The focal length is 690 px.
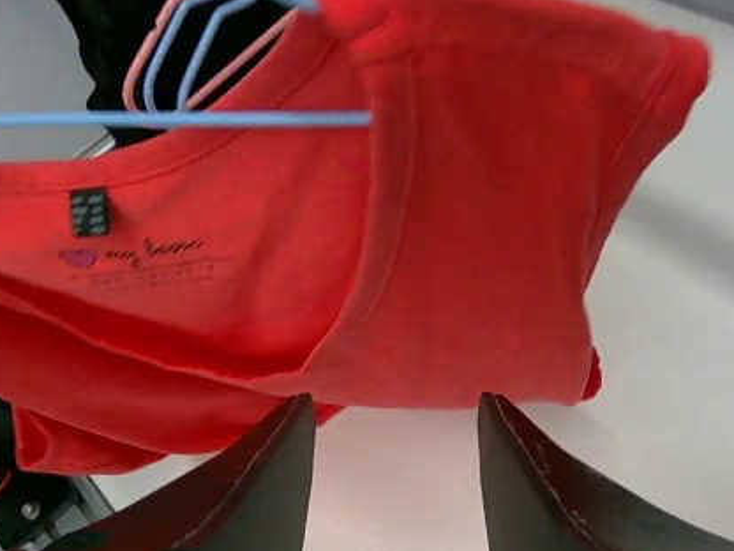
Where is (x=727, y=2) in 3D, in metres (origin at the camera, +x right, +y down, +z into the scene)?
(0.357, -0.269, 0.681)

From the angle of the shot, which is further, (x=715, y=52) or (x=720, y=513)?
(x=715, y=52)

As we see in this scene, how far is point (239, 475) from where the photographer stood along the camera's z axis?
97 millimetres

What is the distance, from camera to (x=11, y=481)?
1.864 feet

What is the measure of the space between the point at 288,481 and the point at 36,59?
78.9 cm

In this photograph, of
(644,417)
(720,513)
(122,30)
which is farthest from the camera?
(122,30)

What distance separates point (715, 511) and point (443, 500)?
0.182 metres

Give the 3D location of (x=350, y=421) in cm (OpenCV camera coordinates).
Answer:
(-1.3, 11.5, 53.5)

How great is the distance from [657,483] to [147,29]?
1.818 feet

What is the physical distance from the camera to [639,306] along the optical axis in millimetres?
526

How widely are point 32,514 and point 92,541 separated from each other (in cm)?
55.9

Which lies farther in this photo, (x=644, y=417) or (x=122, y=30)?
(x=122, y=30)

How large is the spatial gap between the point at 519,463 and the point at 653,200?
536 millimetres

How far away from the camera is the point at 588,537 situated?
0.235ft

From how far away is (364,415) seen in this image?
53.5 cm

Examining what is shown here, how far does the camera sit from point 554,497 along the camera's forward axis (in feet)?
0.284

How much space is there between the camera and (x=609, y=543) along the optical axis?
6.9cm

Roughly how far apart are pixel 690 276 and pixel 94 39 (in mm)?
533

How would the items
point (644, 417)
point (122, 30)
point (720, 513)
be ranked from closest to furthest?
1. point (720, 513)
2. point (644, 417)
3. point (122, 30)

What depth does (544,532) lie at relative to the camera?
0.266ft

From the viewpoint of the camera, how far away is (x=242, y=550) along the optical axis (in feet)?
0.286

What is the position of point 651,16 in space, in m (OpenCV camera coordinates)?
(0.291, -0.262, 0.706)

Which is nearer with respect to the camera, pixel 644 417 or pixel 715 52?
pixel 644 417
